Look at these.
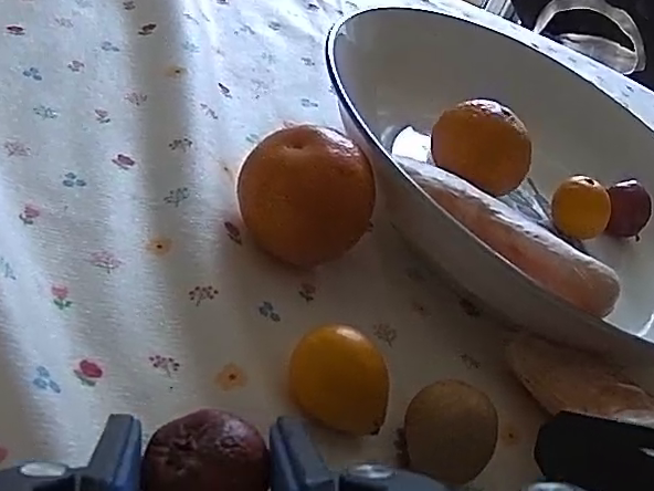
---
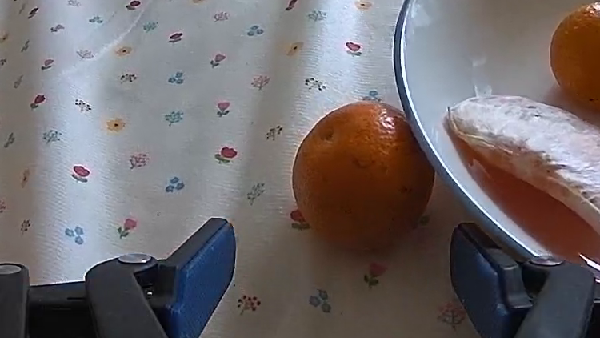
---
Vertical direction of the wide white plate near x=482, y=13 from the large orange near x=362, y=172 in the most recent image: up
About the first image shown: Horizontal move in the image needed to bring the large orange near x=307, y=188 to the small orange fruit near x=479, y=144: right.
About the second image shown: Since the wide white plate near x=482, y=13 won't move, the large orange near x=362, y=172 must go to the right in the image to meet it.
